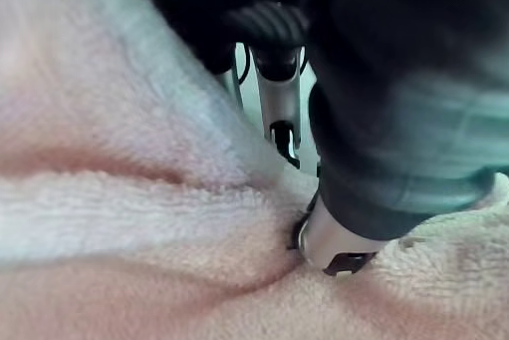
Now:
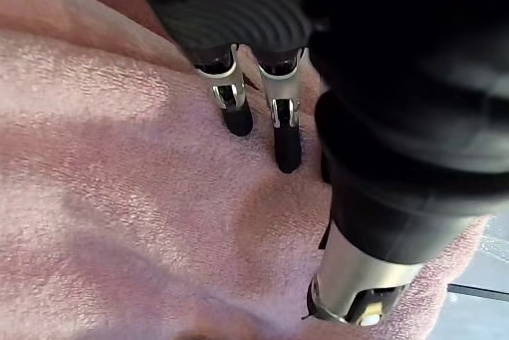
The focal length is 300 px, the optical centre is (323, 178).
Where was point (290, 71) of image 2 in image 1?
on the gripper
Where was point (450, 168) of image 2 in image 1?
on the gripper
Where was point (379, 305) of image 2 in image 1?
on the gripper
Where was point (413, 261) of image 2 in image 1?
on the gripper
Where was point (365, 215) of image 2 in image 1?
on the gripper
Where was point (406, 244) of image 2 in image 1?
on the gripper
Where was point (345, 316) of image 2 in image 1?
on the gripper
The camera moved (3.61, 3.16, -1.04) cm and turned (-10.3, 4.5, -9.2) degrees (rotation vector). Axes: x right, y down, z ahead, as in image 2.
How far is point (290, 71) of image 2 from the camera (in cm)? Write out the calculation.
In image 1: it moves with the camera, so can't triangulate
Estimated depth ≈ 10.9 cm
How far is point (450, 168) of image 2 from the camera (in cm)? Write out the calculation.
In image 1: it moves with the camera, so can't triangulate
Estimated depth ≈ 5.3 cm
